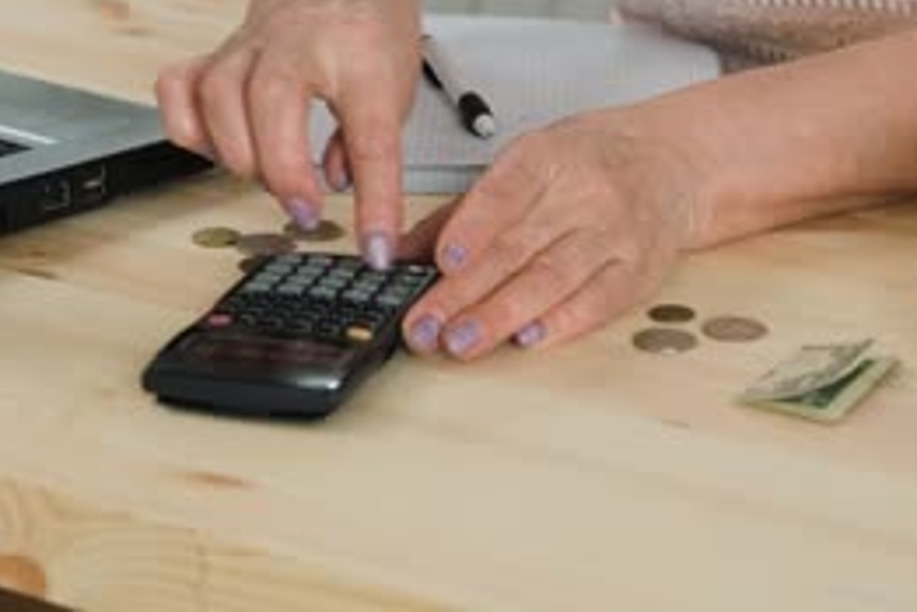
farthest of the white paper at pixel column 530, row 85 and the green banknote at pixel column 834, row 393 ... The white paper.
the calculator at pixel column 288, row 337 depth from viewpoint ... 5.0 feet.
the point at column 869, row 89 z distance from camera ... 5.8 feet.
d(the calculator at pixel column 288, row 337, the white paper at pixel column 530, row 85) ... 1.2 feet.
